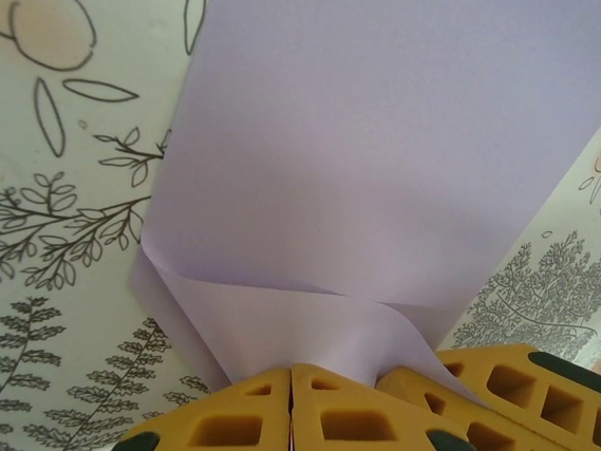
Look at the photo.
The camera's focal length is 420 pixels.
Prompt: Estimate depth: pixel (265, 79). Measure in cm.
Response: 6.4

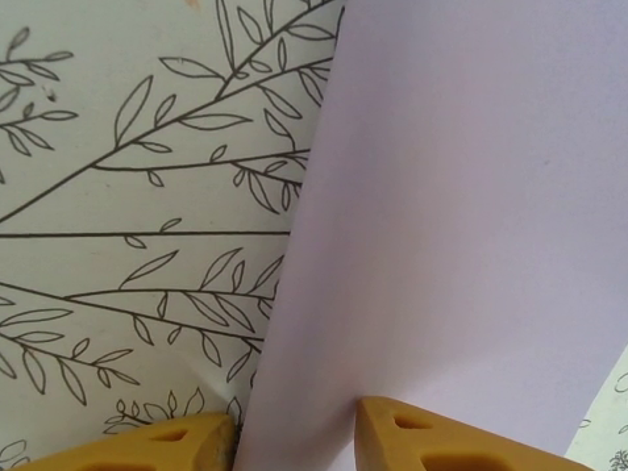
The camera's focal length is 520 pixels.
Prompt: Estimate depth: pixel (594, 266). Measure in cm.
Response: 10.5

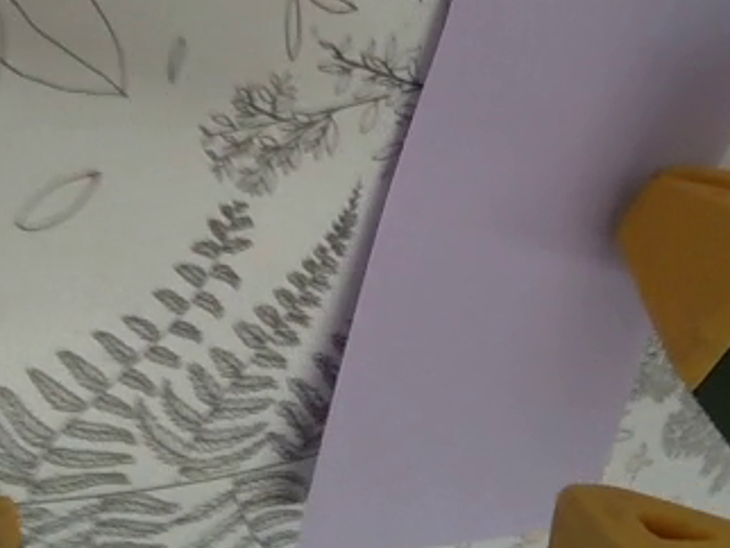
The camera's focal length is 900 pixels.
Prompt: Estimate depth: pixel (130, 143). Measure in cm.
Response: 11.8

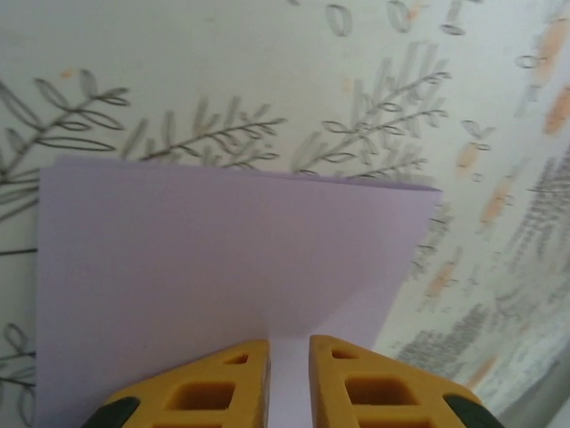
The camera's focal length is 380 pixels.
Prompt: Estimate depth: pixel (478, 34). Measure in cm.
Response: 9.1

